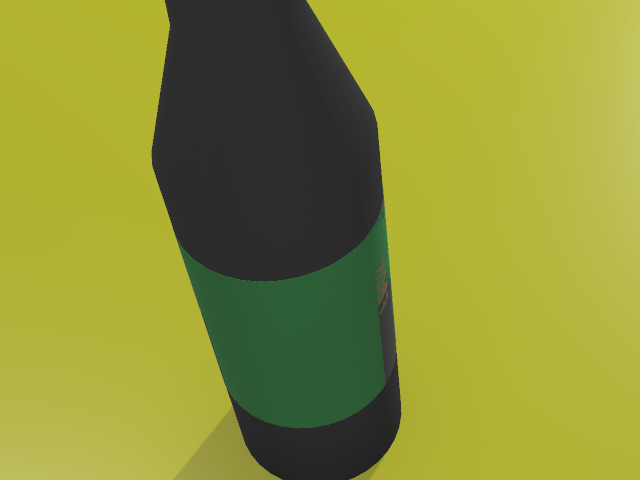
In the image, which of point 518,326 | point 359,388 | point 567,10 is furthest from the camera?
point 567,10

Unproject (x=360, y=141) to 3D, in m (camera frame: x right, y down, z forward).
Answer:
(0.010, -0.024, 0.238)

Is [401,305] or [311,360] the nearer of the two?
[311,360]

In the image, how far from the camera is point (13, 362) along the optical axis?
0.385 m

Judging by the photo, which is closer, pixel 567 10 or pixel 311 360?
pixel 311 360

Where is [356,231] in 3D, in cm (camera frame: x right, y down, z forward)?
(1.0, -0.2, 25.0)

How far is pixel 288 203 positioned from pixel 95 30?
339 millimetres

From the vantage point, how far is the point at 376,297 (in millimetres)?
278

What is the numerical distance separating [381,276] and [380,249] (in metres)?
0.011

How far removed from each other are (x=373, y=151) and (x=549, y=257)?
17.0cm

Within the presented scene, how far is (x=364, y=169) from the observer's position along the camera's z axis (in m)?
0.240

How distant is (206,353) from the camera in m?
0.378

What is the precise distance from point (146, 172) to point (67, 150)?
0.046 meters

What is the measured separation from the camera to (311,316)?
0.860ft

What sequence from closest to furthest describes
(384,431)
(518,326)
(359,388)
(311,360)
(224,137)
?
(224,137) → (311,360) → (359,388) → (384,431) → (518,326)

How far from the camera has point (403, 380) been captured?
360 mm

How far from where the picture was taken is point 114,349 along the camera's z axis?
1.259ft

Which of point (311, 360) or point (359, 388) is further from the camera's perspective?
point (359, 388)

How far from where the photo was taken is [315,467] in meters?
0.325

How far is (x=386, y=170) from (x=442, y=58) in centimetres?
8.3

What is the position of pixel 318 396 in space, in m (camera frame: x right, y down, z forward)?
(0.000, 0.048, 0.292)

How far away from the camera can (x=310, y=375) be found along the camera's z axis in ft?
0.928

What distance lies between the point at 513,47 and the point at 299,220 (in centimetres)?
28.3
